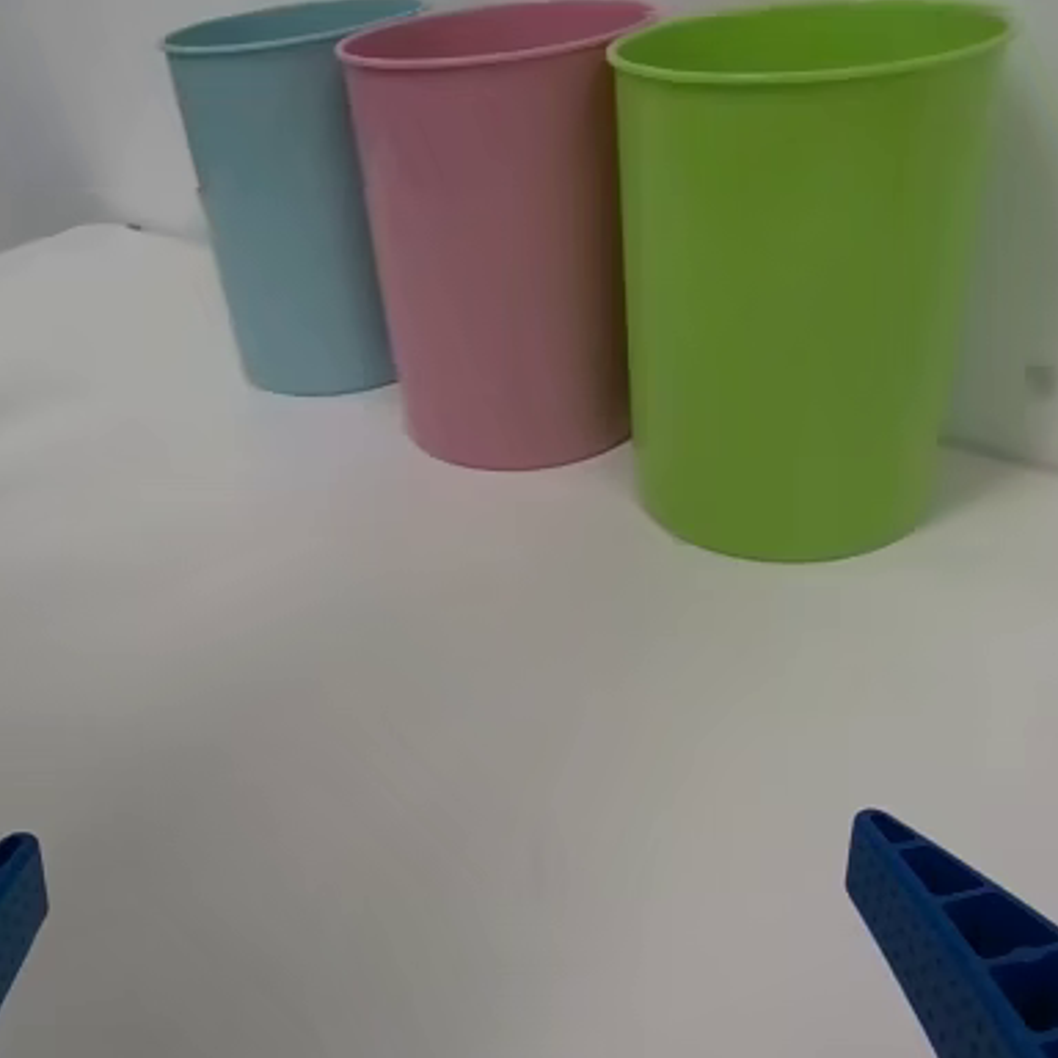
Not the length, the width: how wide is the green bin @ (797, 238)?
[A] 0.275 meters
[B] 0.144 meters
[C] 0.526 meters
B
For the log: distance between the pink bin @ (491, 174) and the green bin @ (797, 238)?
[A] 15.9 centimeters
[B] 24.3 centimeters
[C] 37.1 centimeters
A
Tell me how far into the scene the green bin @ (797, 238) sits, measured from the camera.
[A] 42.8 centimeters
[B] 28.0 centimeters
A
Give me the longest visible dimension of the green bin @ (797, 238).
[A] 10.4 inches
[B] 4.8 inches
A
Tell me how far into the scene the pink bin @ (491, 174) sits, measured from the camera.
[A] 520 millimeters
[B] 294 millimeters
A
